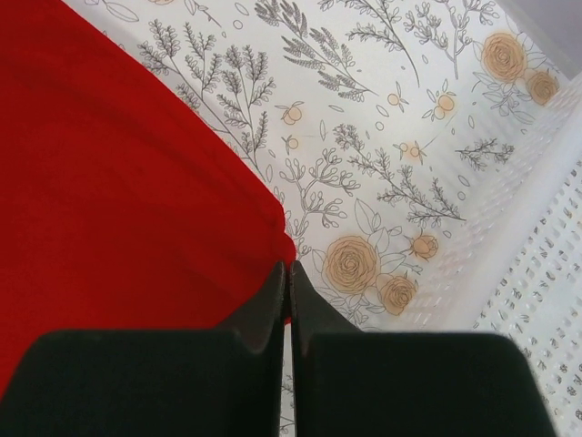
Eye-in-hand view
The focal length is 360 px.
Operator: Which of these is closer to the viewer: point x=448, y=172 or point x=209, y=174? Reply in plain English.
Robot: Going with point x=209, y=174.
Operator: Which of these is closer to the viewer: point x=542, y=321 or point x=29, y=246? Reply in plain English.
Robot: Going with point x=29, y=246.
Operator: Camera distance of point x=270, y=148? Reply in plain English.
Robot: The depth is 0.234 m.
